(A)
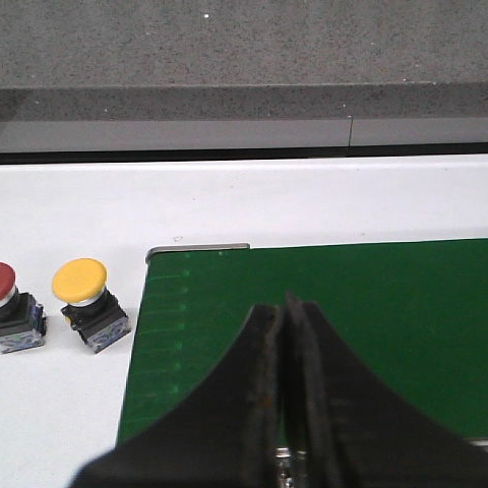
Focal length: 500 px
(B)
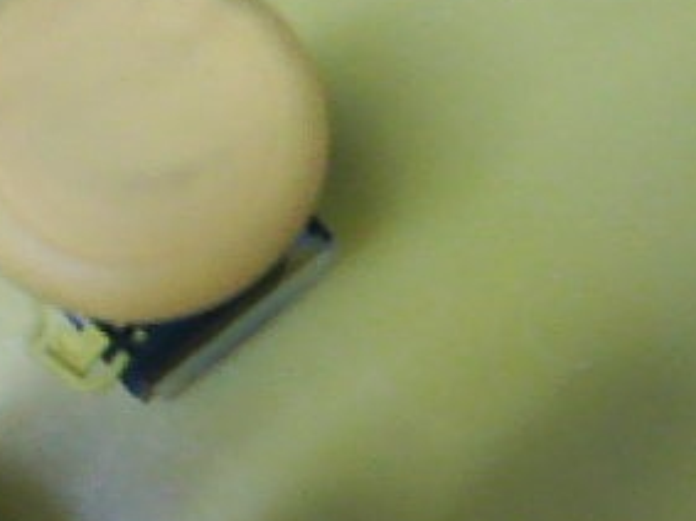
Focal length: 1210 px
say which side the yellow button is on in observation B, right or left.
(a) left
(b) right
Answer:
a
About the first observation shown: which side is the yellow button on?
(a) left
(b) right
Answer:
a
